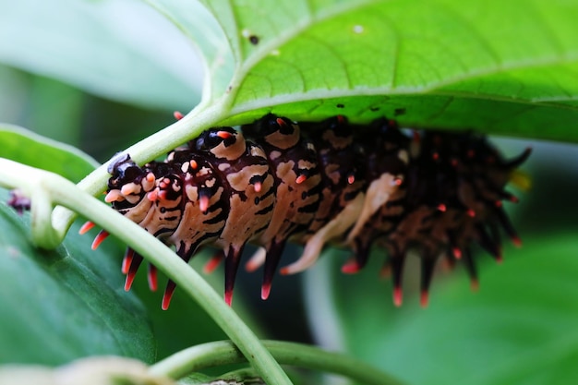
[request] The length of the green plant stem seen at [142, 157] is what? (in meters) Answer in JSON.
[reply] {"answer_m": 0.027}
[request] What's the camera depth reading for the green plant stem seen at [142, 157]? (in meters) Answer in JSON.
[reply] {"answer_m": 0.114}
